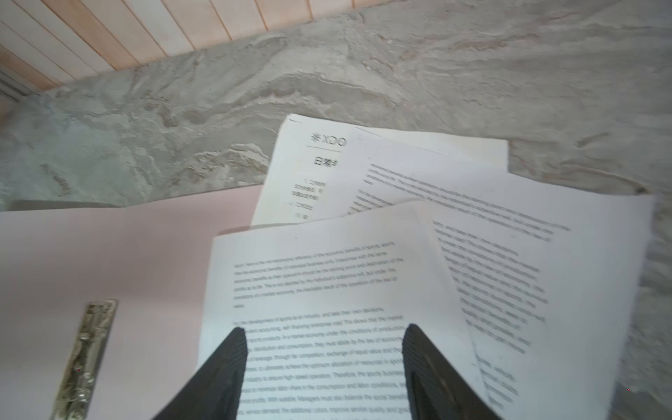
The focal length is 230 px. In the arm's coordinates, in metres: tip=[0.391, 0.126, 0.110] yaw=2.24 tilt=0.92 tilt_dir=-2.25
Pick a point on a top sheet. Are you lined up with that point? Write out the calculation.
Top sheet: at (327, 268)
Going straight down, the gripper lands at: (353, 329)
Offset right in the picture ≈ -0.019 m
Offset up in the picture ≈ 0.043 m
Picture right, in the arm's axes = (cos(yaw), sin(yaw)) = (cos(2.24), sin(2.24)) = (-0.620, 0.784)
Picture up, in the arm's axes = (-sin(yaw), cos(yaw)) = (-0.784, -0.620)
Move = offset right * picture right + offset up * picture up = -0.019 * (-0.620, 0.784) + 0.043 * (-0.784, -0.620) = (-0.022, -0.042) m
New position = tip + move = (0.391, 0.126) + (-0.022, -0.042) = (0.369, 0.084) m
Length of the move = sqrt((-0.022)^2 + (-0.042)^2) = 0.047 m
Lined up (within 0.02 m)? 0.047 >= 0.02, so no
